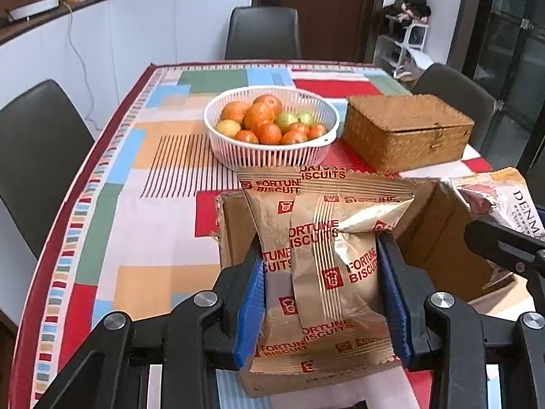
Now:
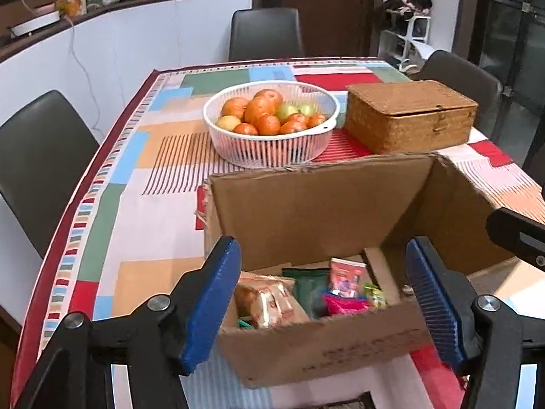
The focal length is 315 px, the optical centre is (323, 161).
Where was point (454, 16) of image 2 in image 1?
[452, 26]
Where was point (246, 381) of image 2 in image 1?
[251, 390]
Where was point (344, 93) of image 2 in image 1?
[342, 103]
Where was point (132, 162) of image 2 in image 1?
[129, 161]
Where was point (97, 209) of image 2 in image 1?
[95, 209]
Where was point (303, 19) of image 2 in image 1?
[301, 20]
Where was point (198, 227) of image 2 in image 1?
[197, 233]
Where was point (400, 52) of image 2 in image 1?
[396, 58]
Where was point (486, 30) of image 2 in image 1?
[483, 43]
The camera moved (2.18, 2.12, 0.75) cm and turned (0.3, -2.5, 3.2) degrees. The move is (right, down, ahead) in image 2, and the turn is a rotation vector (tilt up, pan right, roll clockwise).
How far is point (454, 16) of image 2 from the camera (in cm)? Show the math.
Match in image 1: (452, 26)
Lens distortion: too large to triangulate
Depth ≈ 173.3 cm
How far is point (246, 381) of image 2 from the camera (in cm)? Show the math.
Match in image 1: (251, 390)
Lens distortion: too large to triangulate
Depth ≈ 20.8 cm
